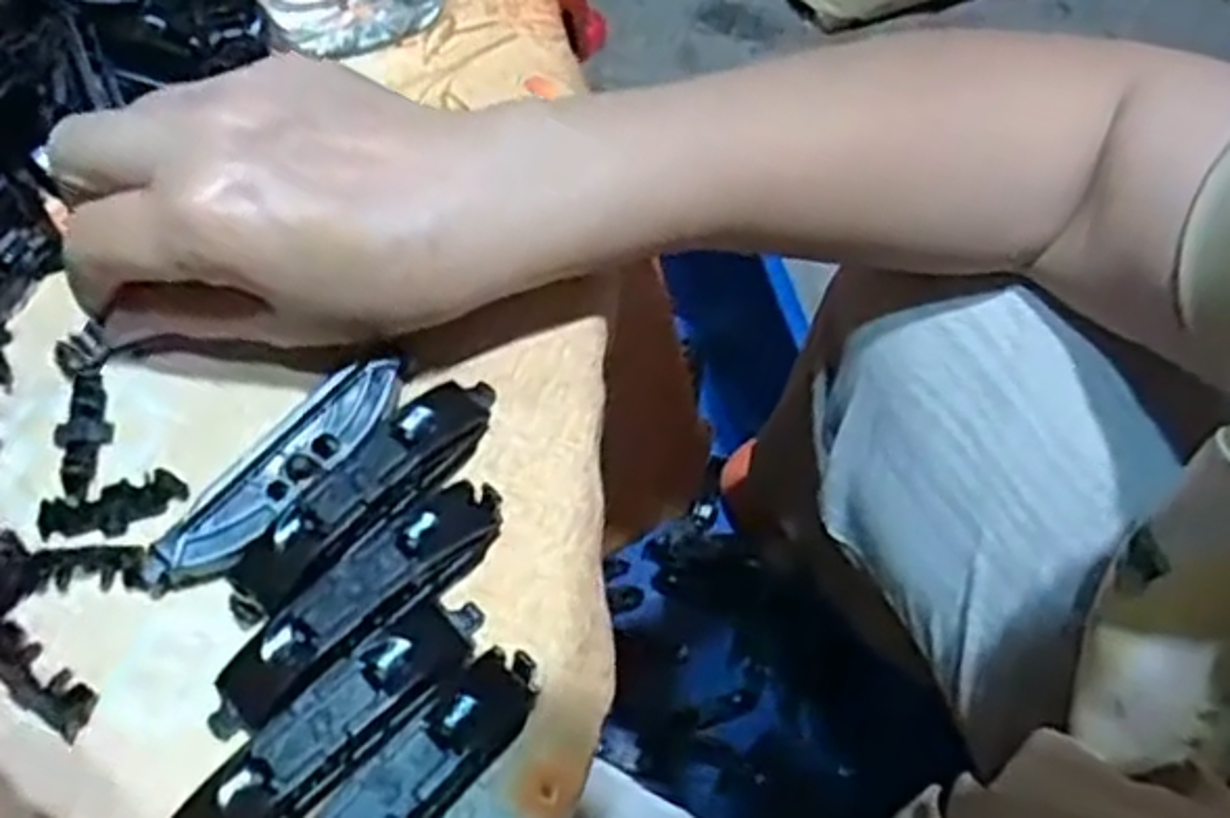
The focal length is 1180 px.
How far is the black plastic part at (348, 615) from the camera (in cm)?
28.3
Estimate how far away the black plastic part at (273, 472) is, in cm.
30.0
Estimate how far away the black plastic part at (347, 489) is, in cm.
29.6
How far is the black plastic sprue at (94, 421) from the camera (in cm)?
31.2
